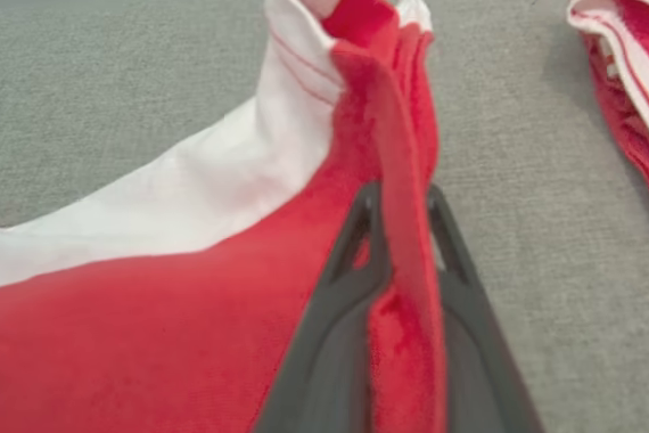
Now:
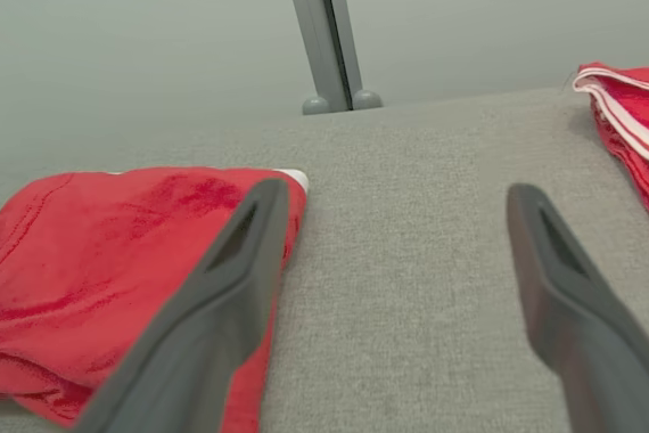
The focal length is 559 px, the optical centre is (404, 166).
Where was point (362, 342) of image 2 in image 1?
out of view
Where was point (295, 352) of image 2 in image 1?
out of view
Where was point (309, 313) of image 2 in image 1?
out of view
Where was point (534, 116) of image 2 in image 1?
[485, 44]
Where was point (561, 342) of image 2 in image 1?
on the gripper
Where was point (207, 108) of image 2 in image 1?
out of view
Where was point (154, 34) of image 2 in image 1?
out of view
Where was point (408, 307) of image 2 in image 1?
out of view
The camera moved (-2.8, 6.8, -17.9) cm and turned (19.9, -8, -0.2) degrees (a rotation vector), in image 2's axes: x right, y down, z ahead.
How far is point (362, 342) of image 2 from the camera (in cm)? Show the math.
Match in image 1: out of view, so can't triangulate
Depth by eye ≈ 25.2 cm
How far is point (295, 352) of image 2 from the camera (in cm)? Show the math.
Match in image 1: out of view, so can't triangulate
Depth by eye ≈ 25.2 cm
